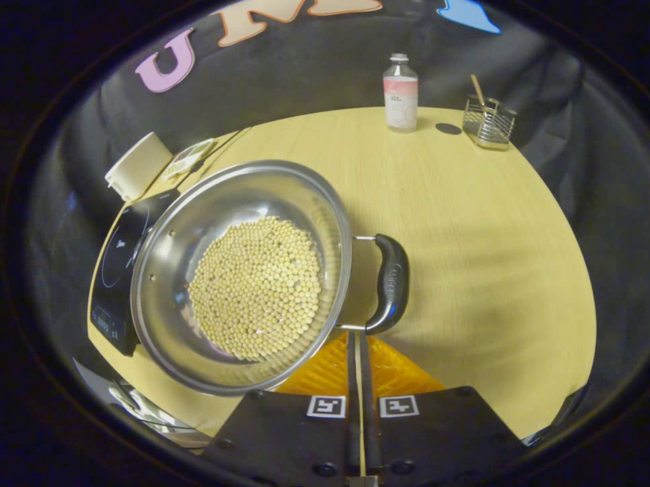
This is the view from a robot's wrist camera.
The distance between the lens and the small bottle at column 400, row 95 is 27 centimetres.
A straight line from the spot at pixel column 493, row 113 to the wooden table at column 484, row 270 would be 29 centimetres long.
The distance from the camera to the spot at pixel column 493, row 113 comes out to 21 centimetres.
The camera is separated from the spot at pixel column 356, row 262 by 22 centimetres.
The distance of the small bottle at column 400, row 95 from the spot at pixel column 221, row 120 is about 50 centimetres.
In this photo, of the wooden table at column 484, row 270 and the spot at pixel column 221, row 120, the one closer to the camera is the wooden table at column 484, row 270.
Of the spot at pixel column 340, row 354 and the spot at pixel column 373, row 377, the one with the larger depth is the spot at pixel column 340, row 354.
Between the spot at pixel column 381, row 131 and the spot at pixel column 412, row 193, the one that comes first in depth is the spot at pixel column 412, row 193.
